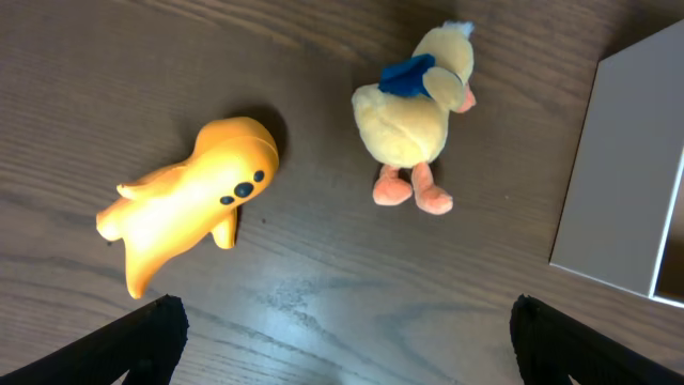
Is pulling the plush duck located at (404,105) to the left in the photo a way to move it away from the orange toy?

No

If image x increased to the left instead, would the x of the orange toy minus the x of the plush duck be negative or positive?

Positive

